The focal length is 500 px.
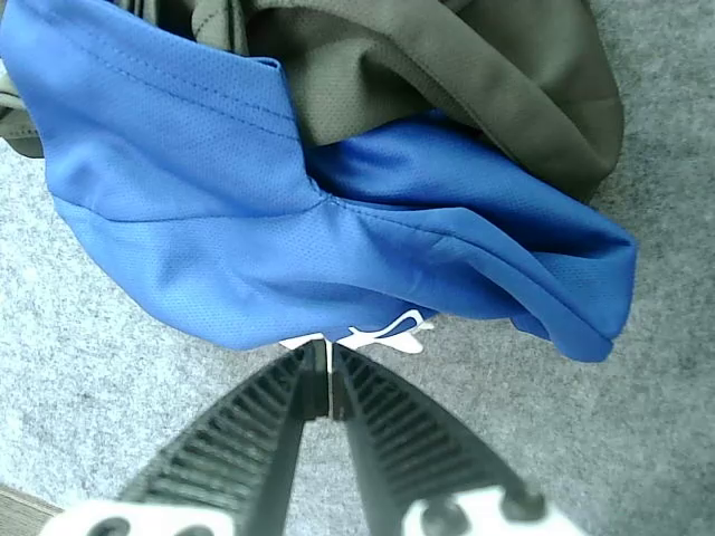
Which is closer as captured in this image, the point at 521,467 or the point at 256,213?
the point at 256,213

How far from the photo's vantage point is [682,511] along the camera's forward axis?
24.8 cm

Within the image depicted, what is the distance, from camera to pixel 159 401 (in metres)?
0.293

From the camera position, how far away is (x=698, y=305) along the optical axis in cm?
23.6

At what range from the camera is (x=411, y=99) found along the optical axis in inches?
6.56

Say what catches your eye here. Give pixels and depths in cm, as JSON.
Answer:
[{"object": "blue shirt", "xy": [280, 223], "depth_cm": 16.4}]

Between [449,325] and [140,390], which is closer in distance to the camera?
[449,325]

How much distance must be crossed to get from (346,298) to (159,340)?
16.1 cm

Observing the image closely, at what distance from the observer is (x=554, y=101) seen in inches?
7.13

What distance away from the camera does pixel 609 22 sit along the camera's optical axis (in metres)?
0.228

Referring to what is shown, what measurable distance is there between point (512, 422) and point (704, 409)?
8.9cm

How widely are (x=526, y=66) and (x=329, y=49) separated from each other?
0.247 ft

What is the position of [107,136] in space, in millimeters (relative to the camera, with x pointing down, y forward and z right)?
(-47, 180, -88)

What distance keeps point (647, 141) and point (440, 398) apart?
157mm

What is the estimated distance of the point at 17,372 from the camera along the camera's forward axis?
30.8cm

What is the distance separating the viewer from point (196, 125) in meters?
0.148

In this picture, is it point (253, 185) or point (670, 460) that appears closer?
point (253, 185)

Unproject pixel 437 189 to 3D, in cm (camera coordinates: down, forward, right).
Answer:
(-2.7, 17.0, 2.8)
